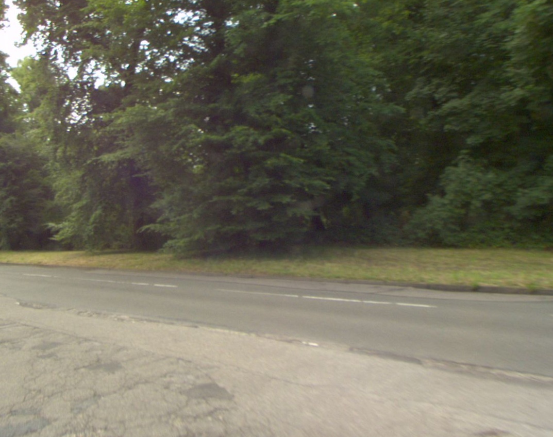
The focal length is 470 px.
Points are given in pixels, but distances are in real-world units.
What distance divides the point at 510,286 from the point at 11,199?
91.2 feet

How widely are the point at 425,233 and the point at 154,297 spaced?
41.3 ft

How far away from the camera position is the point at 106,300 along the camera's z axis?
10484 millimetres

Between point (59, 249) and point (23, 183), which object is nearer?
point (23, 183)

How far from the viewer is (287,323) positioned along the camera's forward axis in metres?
8.13

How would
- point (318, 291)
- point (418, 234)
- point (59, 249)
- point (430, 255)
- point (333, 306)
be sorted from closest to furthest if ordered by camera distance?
point (333, 306) → point (318, 291) → point (430, 255) → point (418, 234) → point (59, 249)

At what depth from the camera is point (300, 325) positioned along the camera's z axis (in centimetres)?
803

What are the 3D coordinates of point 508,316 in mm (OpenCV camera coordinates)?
(4015, 1767, 9397)

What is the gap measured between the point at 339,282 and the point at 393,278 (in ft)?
4.65

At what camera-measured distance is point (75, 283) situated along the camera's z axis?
44.8ft

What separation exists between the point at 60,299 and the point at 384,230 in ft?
54.5

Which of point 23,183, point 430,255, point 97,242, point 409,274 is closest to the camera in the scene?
point 409,274

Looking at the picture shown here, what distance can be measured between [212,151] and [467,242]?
1034 centimetres

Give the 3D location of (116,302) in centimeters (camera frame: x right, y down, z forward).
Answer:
(-367, 192, 1014)

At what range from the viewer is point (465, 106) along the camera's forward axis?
64.8ft

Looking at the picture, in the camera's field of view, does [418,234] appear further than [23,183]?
No

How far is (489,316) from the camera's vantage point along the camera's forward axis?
9044mm

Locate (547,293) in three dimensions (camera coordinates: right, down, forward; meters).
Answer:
(5.41, 1.58, 11.02)

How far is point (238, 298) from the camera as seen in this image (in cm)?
1107

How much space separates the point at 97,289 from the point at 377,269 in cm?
816

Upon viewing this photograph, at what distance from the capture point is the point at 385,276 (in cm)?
1360

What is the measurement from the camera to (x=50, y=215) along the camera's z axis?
29408mm

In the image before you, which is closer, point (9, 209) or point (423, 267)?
point (423, 267)
